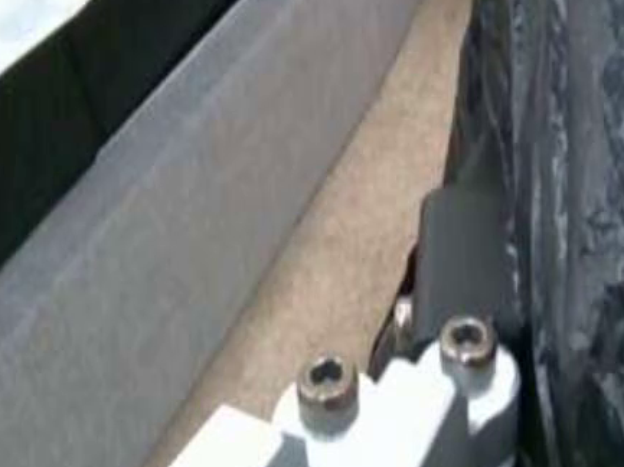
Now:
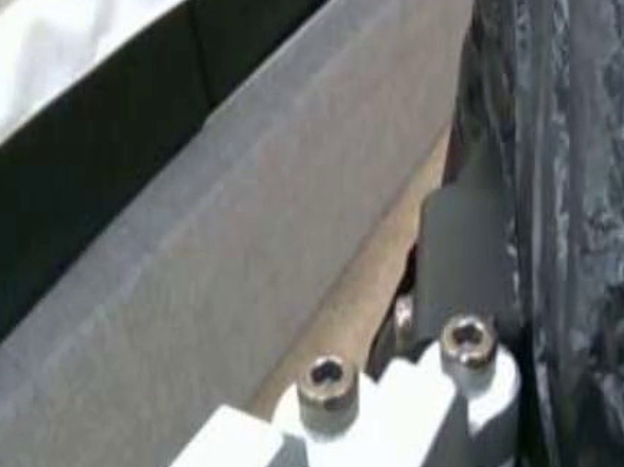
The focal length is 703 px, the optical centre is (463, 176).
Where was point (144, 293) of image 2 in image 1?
[42, 332]
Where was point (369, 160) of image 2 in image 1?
[275, 172]
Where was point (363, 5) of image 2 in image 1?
[256, 20]
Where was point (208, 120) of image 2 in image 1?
[100, 152]
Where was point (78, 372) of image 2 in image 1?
out of view
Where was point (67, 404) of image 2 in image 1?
out of view
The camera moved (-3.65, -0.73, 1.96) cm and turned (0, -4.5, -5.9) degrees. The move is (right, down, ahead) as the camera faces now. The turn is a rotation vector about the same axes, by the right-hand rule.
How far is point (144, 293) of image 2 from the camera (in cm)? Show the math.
Match in image 1: (42, 332)
Lens distortion: small, but non-square pixels can throw off triangulation
Depth by eye ≈ 44.6 cm
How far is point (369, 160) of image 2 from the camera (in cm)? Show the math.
Match in image 1: (275, 172)
Lens distortion: small
Without the rotation = (275, 172) rotated by (0, 4.5, 5.9) degrees = (334, 156)
Shift in x = 334 - 369 = -35 px
Pixels from centre = 334 - 463 = -129 px
Depth = (focal length · move right - pixels from centre · move ahead) / shift = (703 · (-3.65) - (-129) · 1.96) / (-35) = (-2565.95 - (-252.84)) / (-35) = -2313.11 / (-35) = 66.1 cm
